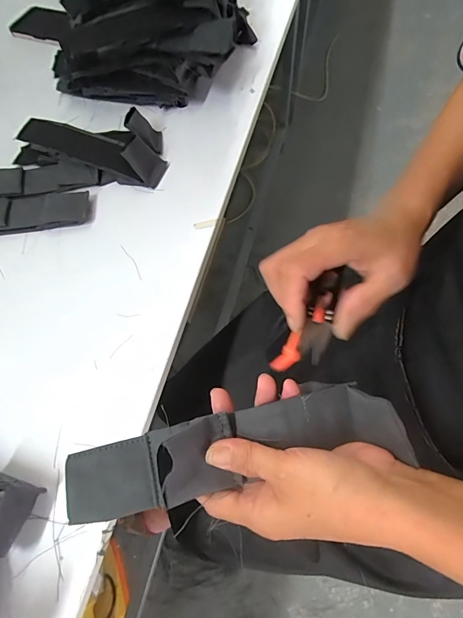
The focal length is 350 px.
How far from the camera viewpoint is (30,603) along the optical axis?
0.278 m

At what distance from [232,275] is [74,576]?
962 millimetres

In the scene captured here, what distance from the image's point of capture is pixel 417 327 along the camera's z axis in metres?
0.333

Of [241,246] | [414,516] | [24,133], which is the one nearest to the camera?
[414,516]

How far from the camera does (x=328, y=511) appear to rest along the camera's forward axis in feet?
0.607

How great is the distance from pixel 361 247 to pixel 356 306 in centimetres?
3.8

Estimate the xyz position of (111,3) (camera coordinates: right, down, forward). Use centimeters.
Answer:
(-15.3, -39.0, 45.1)

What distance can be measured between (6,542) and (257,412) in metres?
0.221

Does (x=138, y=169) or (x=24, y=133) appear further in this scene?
(x=24, y=133)

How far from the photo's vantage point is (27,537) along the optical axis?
0.967 feet

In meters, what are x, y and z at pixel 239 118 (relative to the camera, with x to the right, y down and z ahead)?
(0.011, -0.270, 0.499)

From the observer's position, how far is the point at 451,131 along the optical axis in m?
0.304

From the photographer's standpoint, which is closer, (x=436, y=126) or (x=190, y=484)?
(x=190, y=484)

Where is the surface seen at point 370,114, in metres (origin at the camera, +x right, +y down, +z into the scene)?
(0.642, -0.896, 1.622)

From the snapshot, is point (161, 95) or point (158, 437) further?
point (161, 95)

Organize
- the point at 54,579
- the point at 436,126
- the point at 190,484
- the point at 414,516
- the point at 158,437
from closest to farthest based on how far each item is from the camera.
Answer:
the point at 414,516, the point at 190,484, the point at 158,437, the point at 54,579, the point at 436,126

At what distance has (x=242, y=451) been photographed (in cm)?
21.7

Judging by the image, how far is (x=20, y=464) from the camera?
31.9cm

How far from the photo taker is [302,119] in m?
1.569

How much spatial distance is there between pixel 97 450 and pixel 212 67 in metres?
0.478

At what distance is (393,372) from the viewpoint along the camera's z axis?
13.35 inches

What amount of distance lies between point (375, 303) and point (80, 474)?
0.717ft

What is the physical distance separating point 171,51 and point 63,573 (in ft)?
1.935
